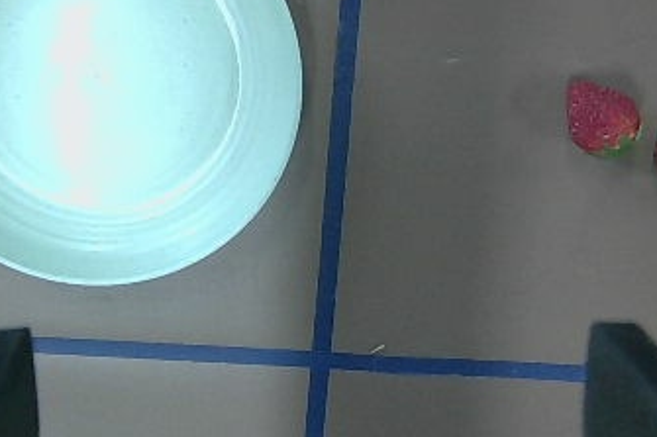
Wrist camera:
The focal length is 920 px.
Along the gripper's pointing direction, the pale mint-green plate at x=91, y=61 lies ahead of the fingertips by 27.9 cm.
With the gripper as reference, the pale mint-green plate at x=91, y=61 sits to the left.
